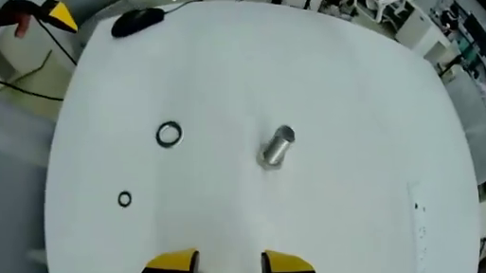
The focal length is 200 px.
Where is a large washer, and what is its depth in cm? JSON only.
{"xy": [169, 133], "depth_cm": 23.4}
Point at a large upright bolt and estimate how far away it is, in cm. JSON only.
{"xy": [276, 147], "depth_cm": 18.3}
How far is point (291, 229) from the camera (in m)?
0.207
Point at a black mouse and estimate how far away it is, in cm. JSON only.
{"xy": [136, 21], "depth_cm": 27.7}
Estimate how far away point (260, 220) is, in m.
0.210
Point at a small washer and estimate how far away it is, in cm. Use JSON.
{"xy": [126, 200], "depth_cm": 20.9}
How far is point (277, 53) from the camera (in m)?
0.286
